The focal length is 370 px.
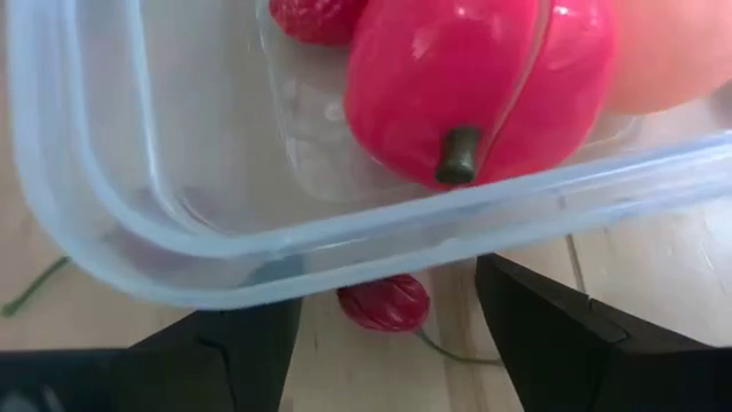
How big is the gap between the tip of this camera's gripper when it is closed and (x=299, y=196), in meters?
0.04

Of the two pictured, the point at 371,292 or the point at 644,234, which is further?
the point at 644,234

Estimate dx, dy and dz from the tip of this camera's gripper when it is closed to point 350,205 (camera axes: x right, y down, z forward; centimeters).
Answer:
(-1.5, -1.8, 0.6)

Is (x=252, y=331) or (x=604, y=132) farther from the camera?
(x=604, y=132)

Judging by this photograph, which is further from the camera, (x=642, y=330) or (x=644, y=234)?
(x=644, y=234)

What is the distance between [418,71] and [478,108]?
14 mm

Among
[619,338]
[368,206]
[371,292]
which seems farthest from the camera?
[368,206]

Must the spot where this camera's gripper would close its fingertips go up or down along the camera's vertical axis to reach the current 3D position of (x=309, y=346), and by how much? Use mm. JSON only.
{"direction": "down", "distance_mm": 21}

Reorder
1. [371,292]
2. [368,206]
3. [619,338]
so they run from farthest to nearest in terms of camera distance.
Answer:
[368,206] > [371,292] > [619,338]

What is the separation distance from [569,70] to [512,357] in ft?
0.21

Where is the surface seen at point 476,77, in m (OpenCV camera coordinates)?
(0.021, -0.024, 0.070)

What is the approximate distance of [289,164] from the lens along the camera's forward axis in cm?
11.7

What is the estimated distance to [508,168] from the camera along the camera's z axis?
83 millimetres

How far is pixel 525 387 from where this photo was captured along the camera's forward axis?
0.08 m

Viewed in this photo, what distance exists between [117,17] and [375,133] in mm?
109

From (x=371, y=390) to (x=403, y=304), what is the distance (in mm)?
29

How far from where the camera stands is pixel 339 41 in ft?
0.37

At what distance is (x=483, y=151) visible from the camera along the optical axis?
0.08 metres

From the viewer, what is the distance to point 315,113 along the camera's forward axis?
12.1 cm

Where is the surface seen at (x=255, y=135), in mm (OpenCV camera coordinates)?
(-35, -22, 119)

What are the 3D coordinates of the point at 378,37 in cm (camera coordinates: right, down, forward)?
(0.3, -3.4, 7.5)

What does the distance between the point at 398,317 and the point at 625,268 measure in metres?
0.07

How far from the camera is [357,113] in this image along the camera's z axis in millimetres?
82

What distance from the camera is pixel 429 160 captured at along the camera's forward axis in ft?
0.27

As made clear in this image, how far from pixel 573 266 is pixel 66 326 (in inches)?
5.88

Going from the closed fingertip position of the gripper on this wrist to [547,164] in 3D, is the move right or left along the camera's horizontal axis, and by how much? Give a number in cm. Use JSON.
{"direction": "right", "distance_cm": 3.1}

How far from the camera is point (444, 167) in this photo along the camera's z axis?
0.07m
